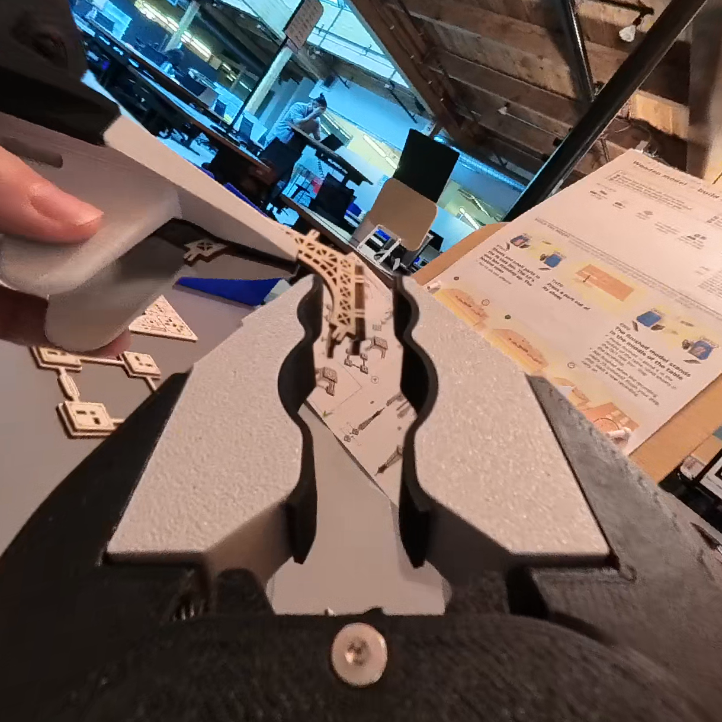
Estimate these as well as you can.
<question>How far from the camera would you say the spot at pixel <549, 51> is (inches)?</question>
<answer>around 176.3 inches</answer>
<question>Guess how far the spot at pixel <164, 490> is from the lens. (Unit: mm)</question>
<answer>around 73 millimeters</answer>
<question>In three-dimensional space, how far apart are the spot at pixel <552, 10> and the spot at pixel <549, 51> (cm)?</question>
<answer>around 38.3 centimeters</answer>
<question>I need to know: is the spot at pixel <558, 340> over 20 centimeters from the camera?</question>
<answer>yes</answer>
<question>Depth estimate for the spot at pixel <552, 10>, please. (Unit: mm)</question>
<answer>around 4152 millimeters</answer>
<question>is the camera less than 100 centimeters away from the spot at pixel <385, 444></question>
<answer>yes</answer>
